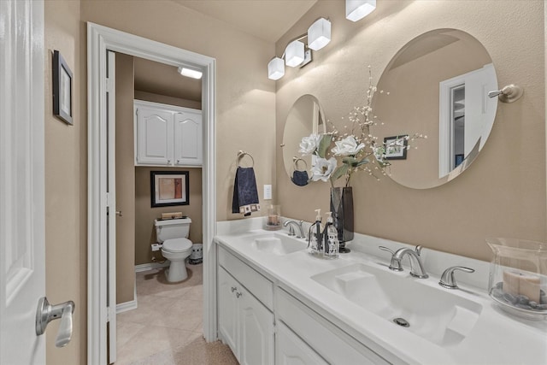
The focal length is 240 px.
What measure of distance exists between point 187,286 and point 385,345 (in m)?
2.69

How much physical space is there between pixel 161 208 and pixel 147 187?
36cm

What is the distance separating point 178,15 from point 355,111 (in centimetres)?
146

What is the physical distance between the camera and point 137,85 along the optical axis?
319 cm

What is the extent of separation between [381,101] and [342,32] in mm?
583

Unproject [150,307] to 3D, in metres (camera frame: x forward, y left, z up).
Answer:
(2.34, 1.20, -1.23)

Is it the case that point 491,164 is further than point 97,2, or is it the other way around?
point 97,2

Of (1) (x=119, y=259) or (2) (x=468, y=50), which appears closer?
(2) (x=468, y=50)

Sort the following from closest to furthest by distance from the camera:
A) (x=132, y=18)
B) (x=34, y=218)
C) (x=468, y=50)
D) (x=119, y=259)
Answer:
(x=34, y=218) → (x=468, y=50) → (x=132, y=18) → (x=119, y=259)

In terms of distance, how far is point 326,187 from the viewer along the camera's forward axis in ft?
5.25

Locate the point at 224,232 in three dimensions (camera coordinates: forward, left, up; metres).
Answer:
(1.87, 0.39, -0.40)

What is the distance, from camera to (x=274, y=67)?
6.37ft

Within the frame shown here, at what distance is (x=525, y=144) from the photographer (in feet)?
2.63

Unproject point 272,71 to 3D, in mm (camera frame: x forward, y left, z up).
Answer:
(1970, 11, 920)

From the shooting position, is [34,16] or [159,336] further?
[159,336]

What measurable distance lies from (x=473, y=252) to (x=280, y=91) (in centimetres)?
174

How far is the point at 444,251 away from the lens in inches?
39.6

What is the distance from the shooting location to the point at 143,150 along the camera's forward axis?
2982mm

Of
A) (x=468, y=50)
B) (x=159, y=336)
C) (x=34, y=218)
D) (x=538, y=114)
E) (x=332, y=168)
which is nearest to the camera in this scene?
(x=34, y=218)

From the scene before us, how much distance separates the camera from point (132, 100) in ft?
7.32

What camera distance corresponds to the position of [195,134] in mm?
3406

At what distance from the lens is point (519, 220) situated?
0.81 metres

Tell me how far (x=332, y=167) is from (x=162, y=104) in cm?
275
